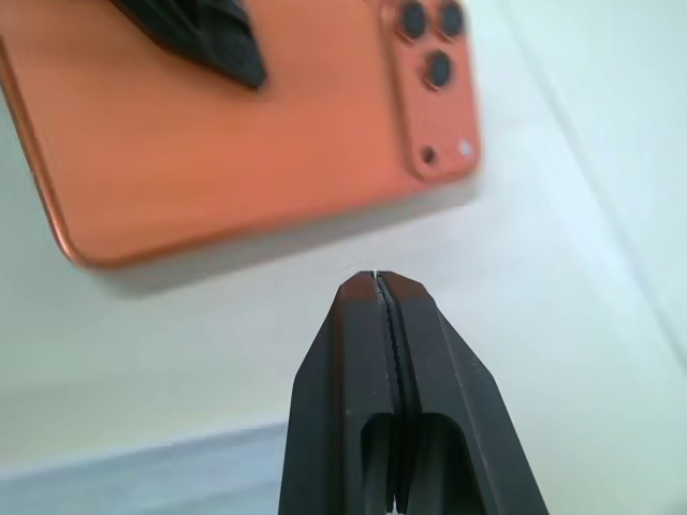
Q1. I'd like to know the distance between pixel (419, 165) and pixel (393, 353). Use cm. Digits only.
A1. 13.9

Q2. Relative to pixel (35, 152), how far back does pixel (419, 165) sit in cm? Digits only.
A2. 6.3

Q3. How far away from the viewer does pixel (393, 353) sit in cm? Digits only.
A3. 6.9

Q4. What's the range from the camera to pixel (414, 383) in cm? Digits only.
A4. 6.2

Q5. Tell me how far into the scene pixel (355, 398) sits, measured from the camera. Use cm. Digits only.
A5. 5.9

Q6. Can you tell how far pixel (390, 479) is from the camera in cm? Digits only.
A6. 6.4

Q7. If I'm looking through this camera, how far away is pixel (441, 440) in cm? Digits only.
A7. 5.8

